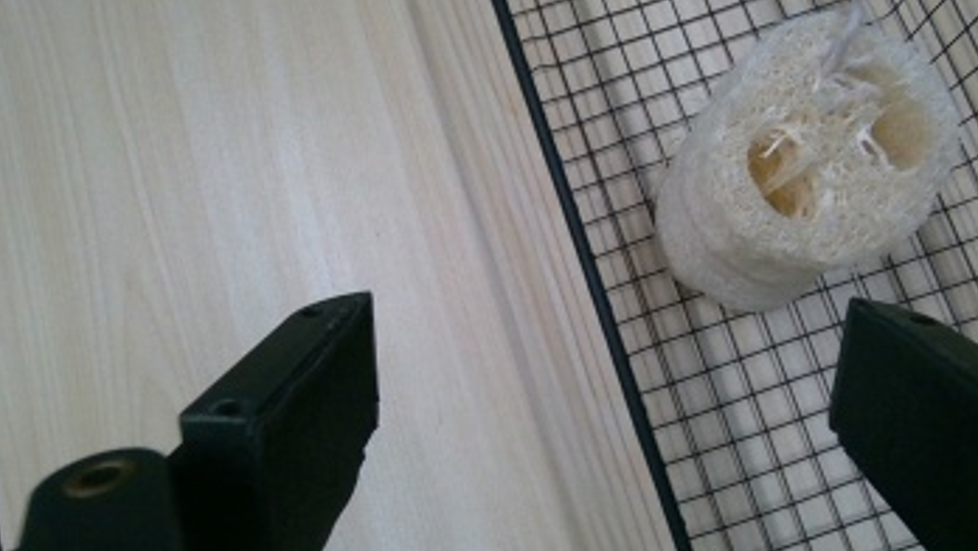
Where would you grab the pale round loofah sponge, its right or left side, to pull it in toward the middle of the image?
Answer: left
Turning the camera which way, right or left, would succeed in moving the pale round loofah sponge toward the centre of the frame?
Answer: right
